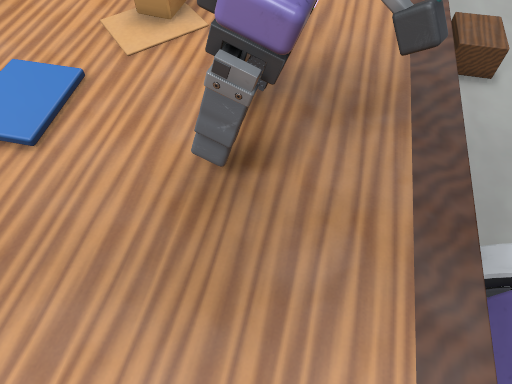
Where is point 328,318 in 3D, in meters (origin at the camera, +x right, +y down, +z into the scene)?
(0.047, 0.083, 0.252)

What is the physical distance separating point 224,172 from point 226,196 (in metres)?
0.024

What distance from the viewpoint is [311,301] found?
10.19 inches

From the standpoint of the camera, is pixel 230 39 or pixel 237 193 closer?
pixel 230 39

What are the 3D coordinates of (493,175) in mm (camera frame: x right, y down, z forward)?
(781, -54, 1269)

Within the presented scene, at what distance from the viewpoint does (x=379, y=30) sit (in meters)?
0.436

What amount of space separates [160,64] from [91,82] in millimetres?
71

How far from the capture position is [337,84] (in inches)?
15.12

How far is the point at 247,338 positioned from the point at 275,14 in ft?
0.633

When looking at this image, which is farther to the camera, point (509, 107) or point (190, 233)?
point (509, 107)

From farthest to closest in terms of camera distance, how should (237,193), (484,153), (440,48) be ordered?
1. (484,153)
2. (440,48)
3. (237,193)

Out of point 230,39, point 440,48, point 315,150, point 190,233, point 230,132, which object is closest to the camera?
point 230,39

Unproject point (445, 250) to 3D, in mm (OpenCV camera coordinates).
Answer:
(137, 42, 280)

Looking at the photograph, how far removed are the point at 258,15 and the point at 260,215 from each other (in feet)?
0.472

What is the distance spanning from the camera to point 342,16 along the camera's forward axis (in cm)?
45.3

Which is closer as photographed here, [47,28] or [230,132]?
[230,132]

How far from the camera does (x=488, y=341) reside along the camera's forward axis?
0.244 metres

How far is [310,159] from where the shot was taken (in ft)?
1.080

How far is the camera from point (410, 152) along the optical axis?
1.093 feet

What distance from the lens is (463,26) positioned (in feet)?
4.956

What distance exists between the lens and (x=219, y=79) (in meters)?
0.232

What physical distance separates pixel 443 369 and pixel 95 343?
216 millimetres

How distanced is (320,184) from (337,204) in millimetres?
23
